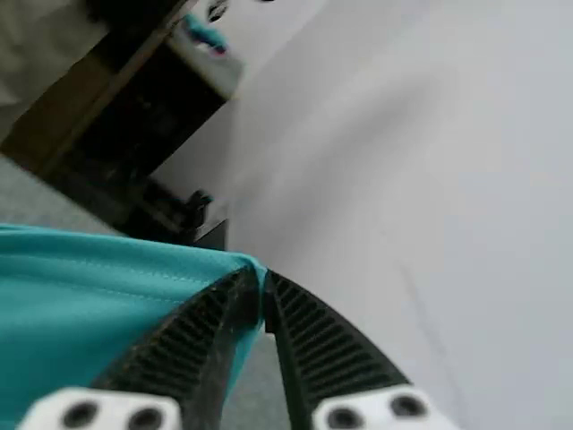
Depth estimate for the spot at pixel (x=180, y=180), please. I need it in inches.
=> Close to 65.1 in.
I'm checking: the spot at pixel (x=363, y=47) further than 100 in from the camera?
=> nope
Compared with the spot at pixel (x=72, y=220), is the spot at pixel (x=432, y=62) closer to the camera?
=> nope
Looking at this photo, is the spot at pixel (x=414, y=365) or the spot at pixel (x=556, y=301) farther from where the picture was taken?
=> The spot at pixel (x=414, y=365) sits farther back.
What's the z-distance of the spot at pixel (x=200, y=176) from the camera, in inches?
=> The spot at pixel (x=200, y=176) sits about 63.8 in away.
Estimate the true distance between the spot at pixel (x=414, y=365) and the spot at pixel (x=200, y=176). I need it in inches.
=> Close to 47.8 in.
